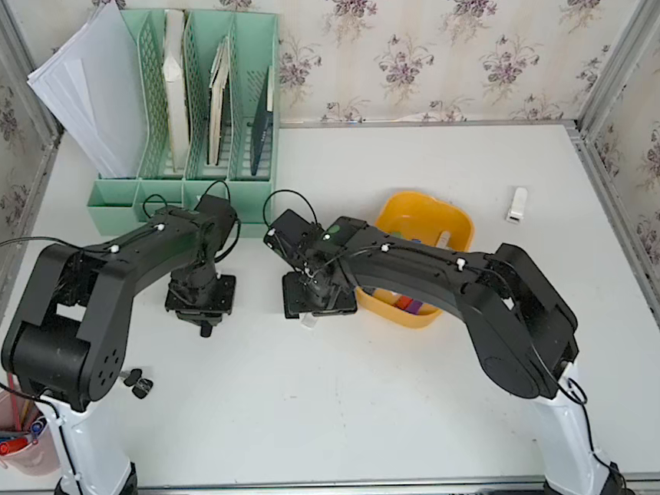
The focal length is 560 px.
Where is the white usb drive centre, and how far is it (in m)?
(293, 335), 0.924 m
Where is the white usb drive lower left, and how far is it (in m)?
(197, 387), 0.871 m
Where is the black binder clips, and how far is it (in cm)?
(142, 389), 85.8 cm
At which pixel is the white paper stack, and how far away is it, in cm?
(96, 85), 96.5 cm
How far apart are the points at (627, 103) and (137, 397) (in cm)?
109.1
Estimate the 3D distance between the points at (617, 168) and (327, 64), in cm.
65.3
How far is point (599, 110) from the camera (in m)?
1.23
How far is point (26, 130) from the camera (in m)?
1.17
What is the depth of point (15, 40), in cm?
106.1
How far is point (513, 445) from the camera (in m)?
0.83
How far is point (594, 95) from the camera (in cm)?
121.6
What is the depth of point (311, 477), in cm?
78.6
